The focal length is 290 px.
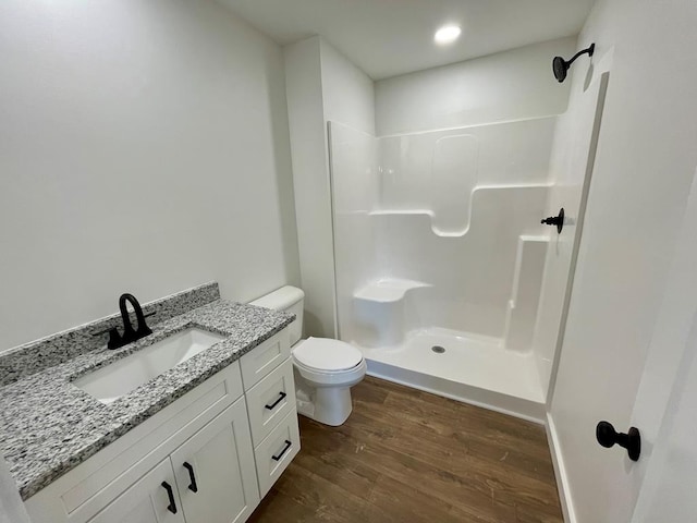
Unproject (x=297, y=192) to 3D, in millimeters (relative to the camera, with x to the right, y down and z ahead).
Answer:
(-356, -486, 2012)

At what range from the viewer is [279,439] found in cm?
135

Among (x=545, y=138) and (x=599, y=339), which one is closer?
(x=599, y=339)

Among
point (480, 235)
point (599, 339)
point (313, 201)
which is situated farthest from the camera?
point (480, 235)

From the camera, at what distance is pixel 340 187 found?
2031 mm

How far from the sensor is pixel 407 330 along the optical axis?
2.55 meters

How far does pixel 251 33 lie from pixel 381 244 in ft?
5.91

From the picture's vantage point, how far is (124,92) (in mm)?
1137

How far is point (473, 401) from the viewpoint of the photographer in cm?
191

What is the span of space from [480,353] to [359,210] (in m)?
1.51

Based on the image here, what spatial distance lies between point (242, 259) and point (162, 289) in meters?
0.46

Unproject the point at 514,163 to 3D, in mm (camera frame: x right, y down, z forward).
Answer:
(1250, -734, 2152)

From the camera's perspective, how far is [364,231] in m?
2.45

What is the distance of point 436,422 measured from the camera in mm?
1760

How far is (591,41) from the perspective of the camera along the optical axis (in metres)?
1.49

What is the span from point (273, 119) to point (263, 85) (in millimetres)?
188

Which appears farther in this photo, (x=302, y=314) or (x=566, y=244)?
(x=302, y=314)

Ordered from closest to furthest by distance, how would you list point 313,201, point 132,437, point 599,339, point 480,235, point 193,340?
point 132,437 < point 599,339 < point 193,340 < point 313,201 < point 480,235

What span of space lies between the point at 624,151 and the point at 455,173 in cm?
144

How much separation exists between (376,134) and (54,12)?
212 cm

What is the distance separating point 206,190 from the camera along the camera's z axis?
1.46 metres

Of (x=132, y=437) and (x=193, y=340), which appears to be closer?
(x=132, y=437)

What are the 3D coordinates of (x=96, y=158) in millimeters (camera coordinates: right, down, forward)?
(-947, -387, 1074)
